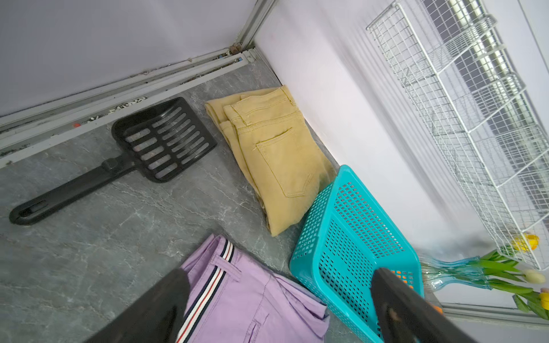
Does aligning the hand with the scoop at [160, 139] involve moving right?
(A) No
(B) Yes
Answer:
(A)
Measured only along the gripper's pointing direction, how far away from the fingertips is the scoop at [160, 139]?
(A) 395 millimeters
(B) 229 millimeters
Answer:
(B)
